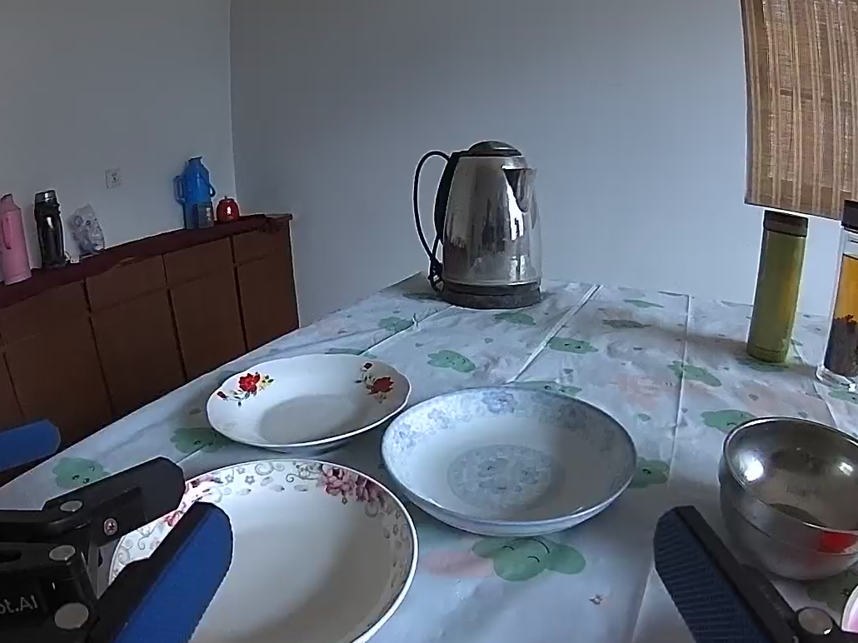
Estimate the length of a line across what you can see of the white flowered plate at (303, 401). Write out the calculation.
Physical span ≈ 17.5 cm
Edges: (208, 419), (409, 385)
Span in pixels = sqrt((409 - 208)^2 + (419 - 385)^2) = 204 px
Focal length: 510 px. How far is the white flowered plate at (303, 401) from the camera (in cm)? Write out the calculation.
Distance = focal length * physical span / span in pixels = 510 * 17.5 / 204 = 43.8 cm
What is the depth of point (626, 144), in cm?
169.3
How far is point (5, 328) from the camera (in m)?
1.29
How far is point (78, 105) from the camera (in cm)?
167.5
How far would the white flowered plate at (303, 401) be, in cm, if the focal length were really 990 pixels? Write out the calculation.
Distance = focal length * physical span / span in pixels = 990 * 17.5 / 204 = 84.9 cm
